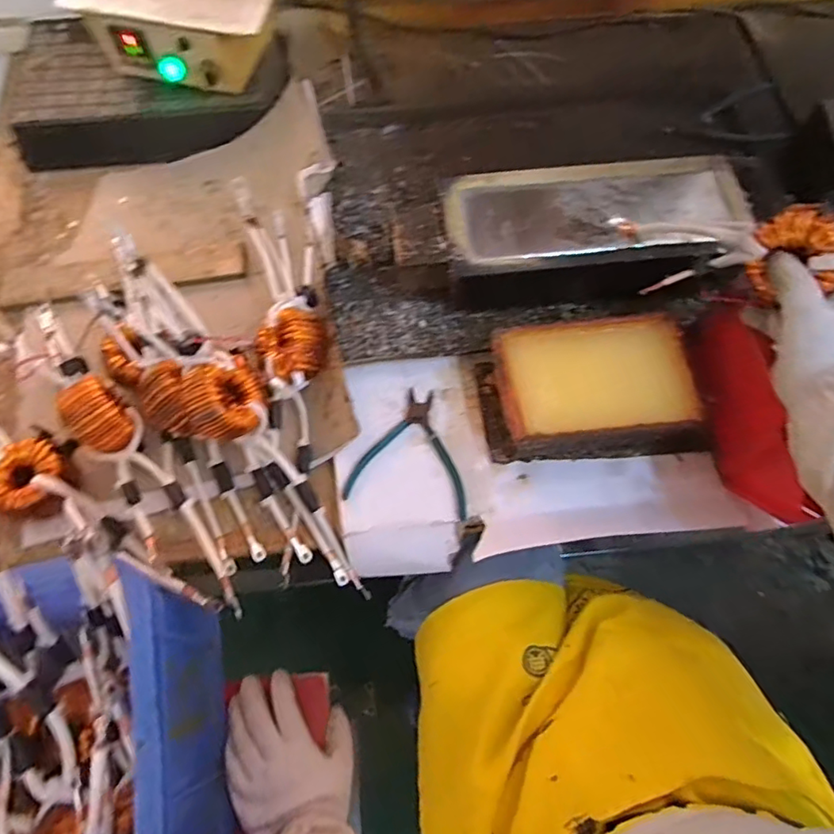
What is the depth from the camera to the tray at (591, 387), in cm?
59.7
